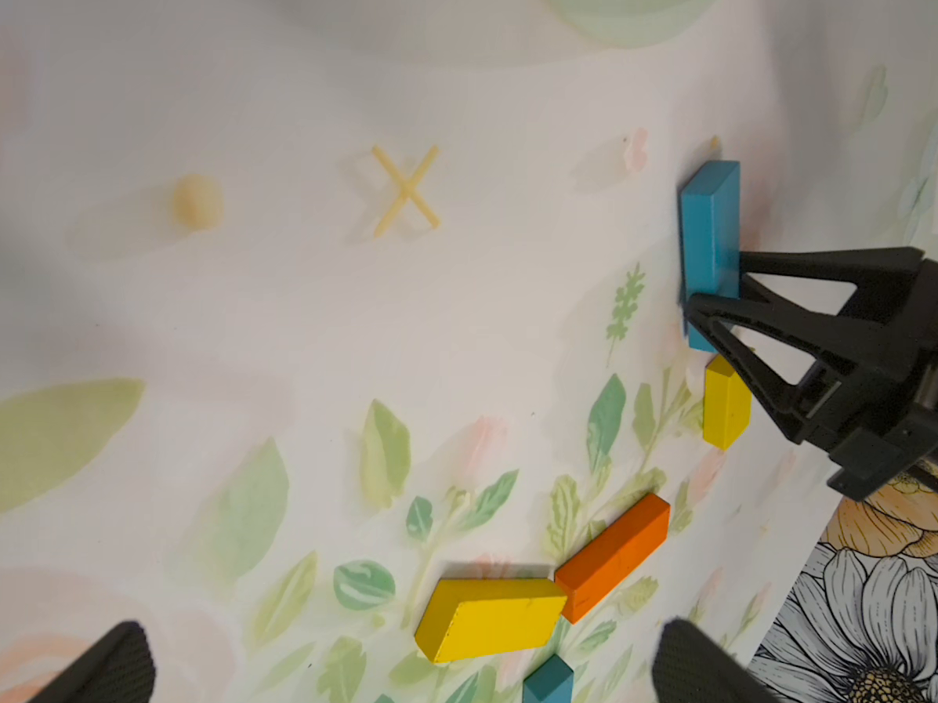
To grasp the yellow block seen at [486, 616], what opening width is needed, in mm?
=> 36 mm wide.
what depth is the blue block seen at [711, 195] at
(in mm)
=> It's about 235 mm away.
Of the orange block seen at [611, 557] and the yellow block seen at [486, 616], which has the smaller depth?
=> Looks like the yellow block.
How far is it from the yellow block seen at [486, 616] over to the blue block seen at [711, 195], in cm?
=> About 20.4 cm, straight-line.
